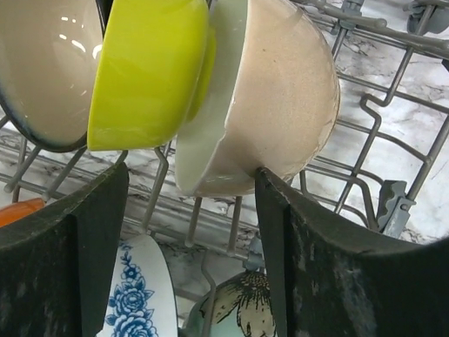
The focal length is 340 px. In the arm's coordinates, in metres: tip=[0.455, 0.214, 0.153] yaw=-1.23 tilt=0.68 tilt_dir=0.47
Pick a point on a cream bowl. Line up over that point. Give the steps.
Cream bowl: at (266, 114)
Where the gripper would land: (192, 168)
Error right in the picture ≈ 0.033 m
Error up in the picture ≈ 0.027 m
Picture right, in the arm's axes = (cos(yaw), sin(yaw)) = (cos(-1.23), sin(-1.23)) = (0.334, -0.942)
Picture up, in the arm's axes = (-sin(yaw), cos(yaw)) = (0.942, 0.334)
Move = error right · picture right + error up · picture up = 0.033 · (0.334, -0.942) + 0.027 · (0.942, 0.334) = (0.036, -0.022) m
New position = tip + move = (0.455, 0.214) + (0.036, -0.022) = (0.491, 0.192) m
Length of the move = √(0.036² + (-0.022)²) = 0.042 m
Lined up to begin with (within 0.02 m)? 0.042 ≥ 0.02, so no
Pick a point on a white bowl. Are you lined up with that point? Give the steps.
White bowl: at (141, 308)
Where the gripper would land: (192, 168)
Error right in the picture ≈ -0.033 m
Error up in the picture ≈ -0.091 m
Picture right, in the arm's axes = (cos(yaw), sin(yaw)) = (cos(-1.23), sin(-1.23)) = (0.334, -0.942)
Picture up, in the arm's axes = (-sin(yaw), cos(yaw)) = (0.942, 0.334)
Move = error right · picture right + error up · picture up = -0.033 · (0.334, -0.942) + (-0.091) · (0.942, 0.334) = (-0.097, 0.001) m
New position = tip + move = (0.455, 0.214) + (-0.097, 0.001) = (0.358, 0.215) m
Length of the move = √((-0.097)² + 0.001²) = 0.097 m
Lined up (within 0.02 m)? 0.097 ≥ 0.02, so no
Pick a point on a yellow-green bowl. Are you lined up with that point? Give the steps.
Yellow-green bowl: at (158, 51)
Where the gripper would land: (192, 168)
Error right in the picture ≈ -0.013 m
Error up in the picture ≈ 0.053 m
Picture right, in the arm's axes = (cos(yaw), sin(yaw)) = (cos(-1.23), sin(-1.23)) = (0.334, -0.942)
Picture up, in the arm's axes = (-sin(yaw), cos(yaw)) = (0.942, 0.334)
Move = error right · picture right + error up · picture up = -0.013 · (0.334, -0.942) + 0.053 · (0.942, 0.334) = (0.046, 0.030) m
New position = tip + move = (0.455, 0.214) + (0.046, 0.030) = (0.501, 0.244) m
Length of the move = √(0.046² + 0.030²) = 0.055 m
Lined up (within 0.02 m)? 0.055 ≥ 0.02, so no
